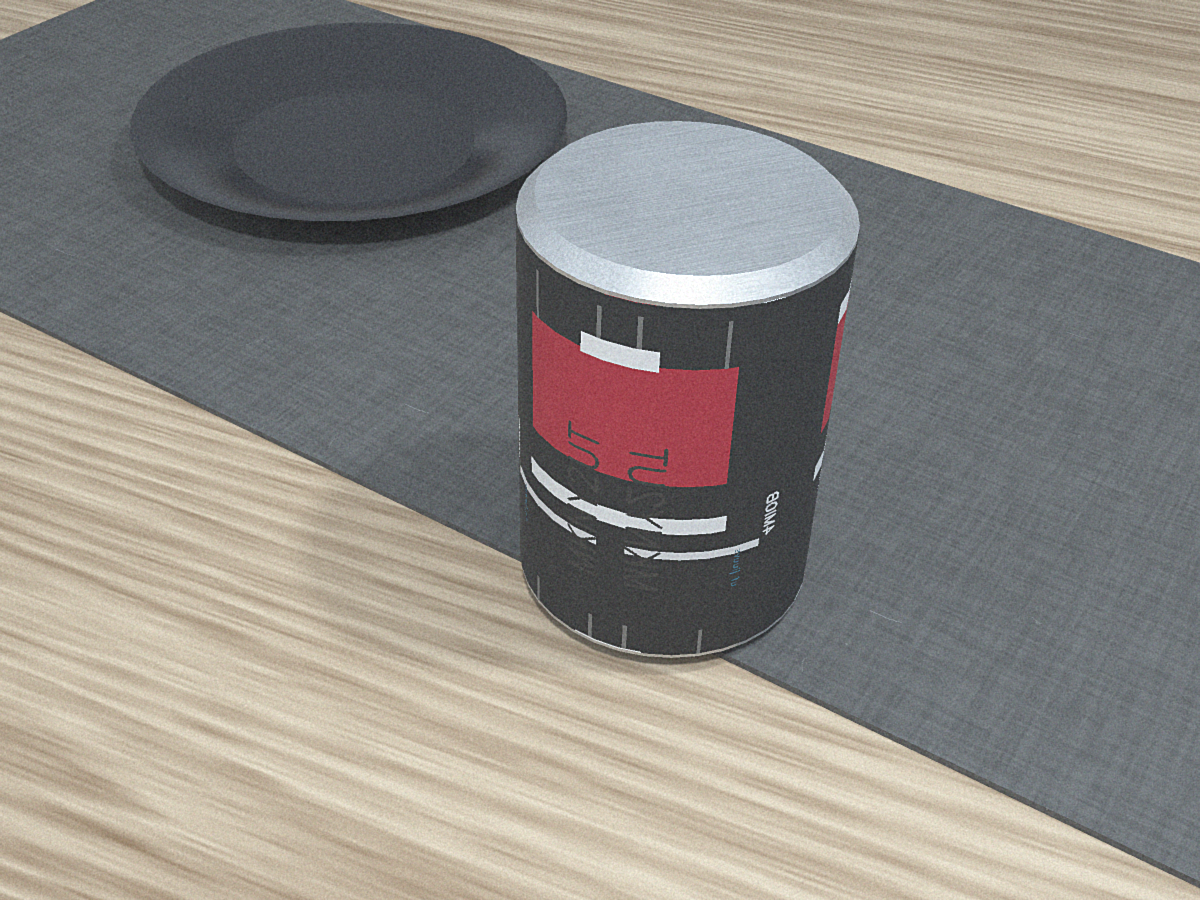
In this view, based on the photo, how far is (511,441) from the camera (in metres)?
0.418

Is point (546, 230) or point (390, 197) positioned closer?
point (546, 230)

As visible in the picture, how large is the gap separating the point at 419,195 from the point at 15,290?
0.447ft

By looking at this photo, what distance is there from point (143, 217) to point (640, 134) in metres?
0.246

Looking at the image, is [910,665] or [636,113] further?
[636,113]

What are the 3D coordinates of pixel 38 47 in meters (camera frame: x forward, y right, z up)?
(0.613, -0.237, 0.170)

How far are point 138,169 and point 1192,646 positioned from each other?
0.392m

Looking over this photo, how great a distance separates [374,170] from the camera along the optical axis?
0.530 meters

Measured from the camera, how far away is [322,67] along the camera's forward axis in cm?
58.3

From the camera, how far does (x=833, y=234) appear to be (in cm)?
29.9

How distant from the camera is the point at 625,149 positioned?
325 millimetres

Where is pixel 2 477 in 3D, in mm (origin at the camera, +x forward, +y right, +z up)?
(404, -166, -8)

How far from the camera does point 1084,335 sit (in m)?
0.467

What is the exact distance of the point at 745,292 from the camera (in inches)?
11.27

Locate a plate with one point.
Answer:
(348, 121)

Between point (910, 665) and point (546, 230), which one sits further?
point (910, 665)

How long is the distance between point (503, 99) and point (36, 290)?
19.1 cm

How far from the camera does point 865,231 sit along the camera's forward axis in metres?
0.513
